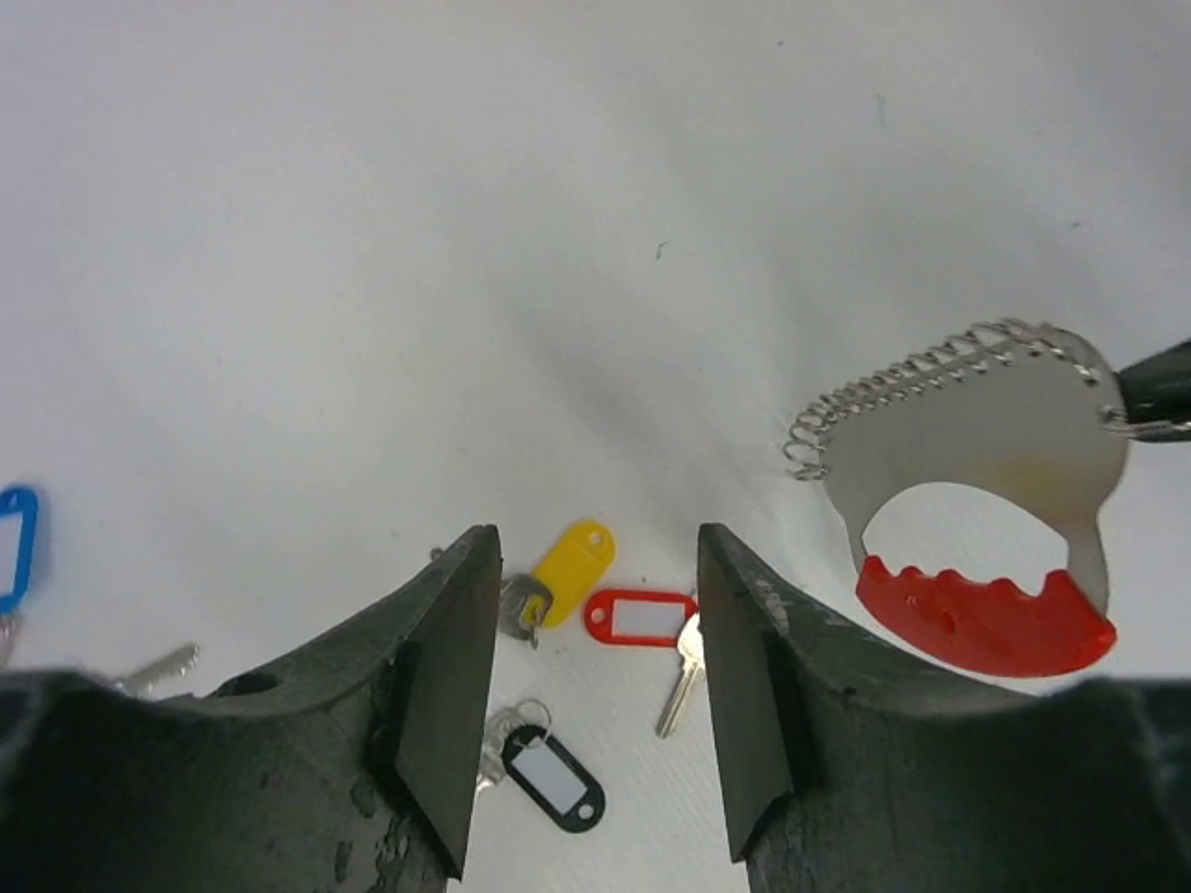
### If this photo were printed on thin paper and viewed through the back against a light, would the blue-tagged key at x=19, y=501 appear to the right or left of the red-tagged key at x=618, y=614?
right

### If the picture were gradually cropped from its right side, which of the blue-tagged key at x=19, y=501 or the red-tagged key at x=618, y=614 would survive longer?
the blue-tagged key

